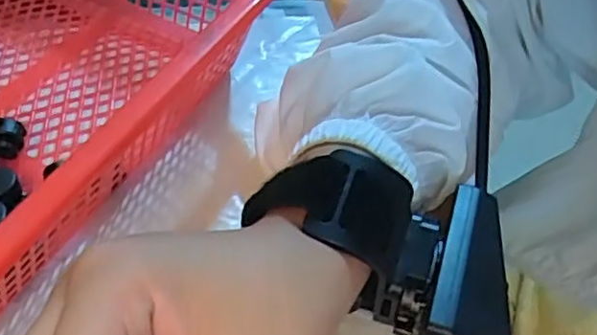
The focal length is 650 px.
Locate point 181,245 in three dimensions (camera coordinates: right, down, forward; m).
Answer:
(-0.034, 0.023, 0.186)

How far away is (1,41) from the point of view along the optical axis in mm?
349

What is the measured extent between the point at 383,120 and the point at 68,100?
0.555 ft

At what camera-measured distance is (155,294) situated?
0.542ft

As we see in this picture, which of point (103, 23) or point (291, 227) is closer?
point (291, 227)

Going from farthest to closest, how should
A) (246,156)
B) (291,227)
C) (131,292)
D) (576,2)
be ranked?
(246,156) → (576,2) → (291,227) → (131,292)

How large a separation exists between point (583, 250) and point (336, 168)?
16.0 cm

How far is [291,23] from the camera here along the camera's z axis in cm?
39.2

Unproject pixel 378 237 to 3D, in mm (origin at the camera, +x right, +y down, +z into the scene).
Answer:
(26, 23, 218)

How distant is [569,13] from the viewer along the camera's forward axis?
0.29 meters

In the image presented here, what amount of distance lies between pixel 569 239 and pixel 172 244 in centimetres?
22.4

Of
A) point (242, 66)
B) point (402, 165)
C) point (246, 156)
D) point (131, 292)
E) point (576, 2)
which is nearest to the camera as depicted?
point (131, 292)

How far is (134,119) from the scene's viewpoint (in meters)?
0.23

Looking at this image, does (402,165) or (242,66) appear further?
(242,66)

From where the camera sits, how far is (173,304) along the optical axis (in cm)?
16.7

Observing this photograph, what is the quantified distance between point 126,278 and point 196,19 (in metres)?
0.23

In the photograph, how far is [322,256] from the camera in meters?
0.21

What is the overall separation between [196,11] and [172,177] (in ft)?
0.35

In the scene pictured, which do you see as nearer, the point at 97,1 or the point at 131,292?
the point at 131,292

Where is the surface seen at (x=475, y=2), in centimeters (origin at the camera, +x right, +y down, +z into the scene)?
(8.1, -7.6, 31.0)

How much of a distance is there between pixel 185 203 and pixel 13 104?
10.8cm

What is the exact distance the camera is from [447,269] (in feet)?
0.78

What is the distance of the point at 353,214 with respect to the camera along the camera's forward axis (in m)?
0.22
